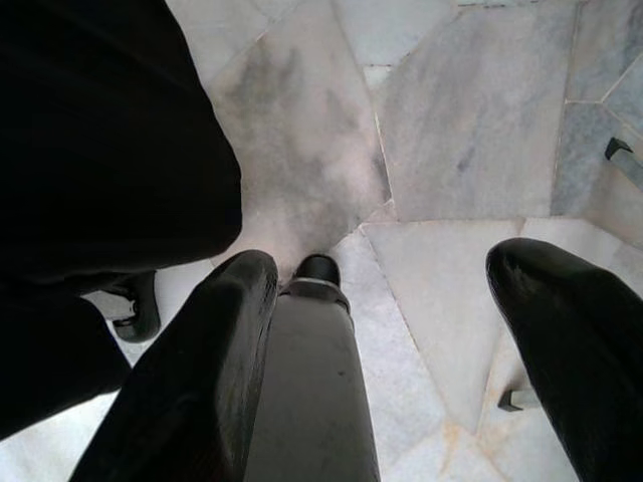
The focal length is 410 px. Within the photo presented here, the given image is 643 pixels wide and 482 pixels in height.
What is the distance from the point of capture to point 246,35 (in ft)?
1.998

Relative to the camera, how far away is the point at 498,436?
25.26 inches

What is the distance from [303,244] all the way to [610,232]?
469 mm

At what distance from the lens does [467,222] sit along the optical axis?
619mm

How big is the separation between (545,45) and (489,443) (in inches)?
24.29

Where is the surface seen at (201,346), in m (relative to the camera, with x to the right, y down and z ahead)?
(-0.018, 0.016, 0.061)

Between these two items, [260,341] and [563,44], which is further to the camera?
[563,44]

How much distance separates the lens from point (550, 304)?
0.246ft

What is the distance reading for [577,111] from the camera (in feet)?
1.991

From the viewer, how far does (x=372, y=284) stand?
2.060ft

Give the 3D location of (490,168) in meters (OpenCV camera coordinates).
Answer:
(0.255, -0.105, 0.614)

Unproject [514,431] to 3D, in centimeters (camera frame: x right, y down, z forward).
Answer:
(30.5, 30.6, 64.0)

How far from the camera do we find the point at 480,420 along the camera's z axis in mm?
640

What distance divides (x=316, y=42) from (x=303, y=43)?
0.064ft

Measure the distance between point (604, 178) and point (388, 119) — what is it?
0.339 metres

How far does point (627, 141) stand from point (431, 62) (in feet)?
1.041

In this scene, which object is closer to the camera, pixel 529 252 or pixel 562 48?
pixel 529 252

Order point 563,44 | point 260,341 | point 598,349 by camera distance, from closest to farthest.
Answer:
point 598,349 < point 260,341 < point 563,44

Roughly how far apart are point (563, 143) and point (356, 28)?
0.355 metres

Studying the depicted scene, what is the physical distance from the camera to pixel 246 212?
626 millimetres

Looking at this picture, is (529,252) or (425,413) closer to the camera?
(529,252)

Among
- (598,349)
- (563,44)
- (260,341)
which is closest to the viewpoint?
(598,349)

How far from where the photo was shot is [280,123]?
616 mm
